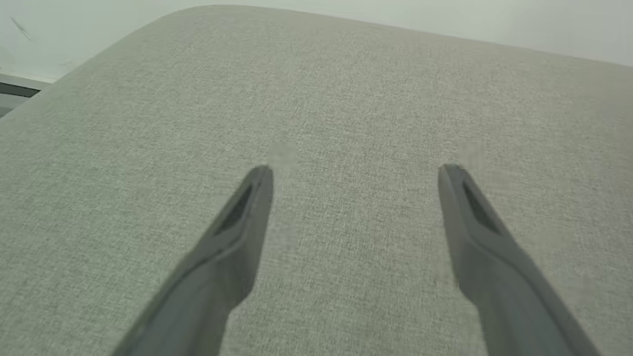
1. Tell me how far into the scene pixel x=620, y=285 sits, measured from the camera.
19.5 centimetres
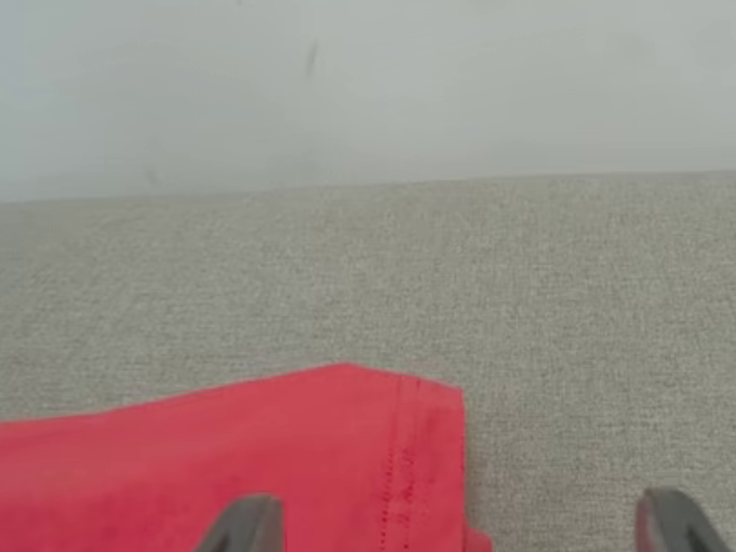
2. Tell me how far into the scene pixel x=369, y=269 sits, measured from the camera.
35.4 centimetres
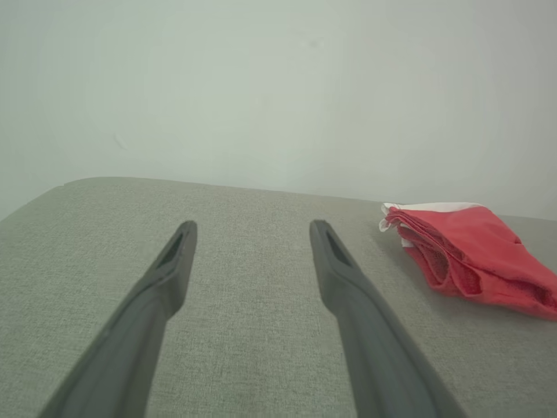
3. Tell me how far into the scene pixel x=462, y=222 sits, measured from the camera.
32.6 centimetres
